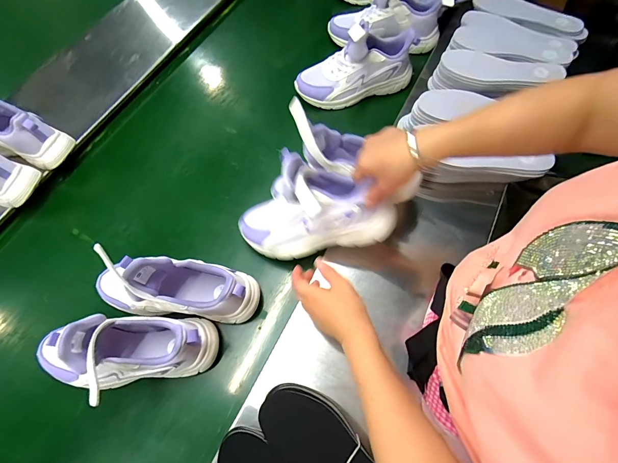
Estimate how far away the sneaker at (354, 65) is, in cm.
66.1
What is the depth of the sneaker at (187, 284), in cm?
48.2
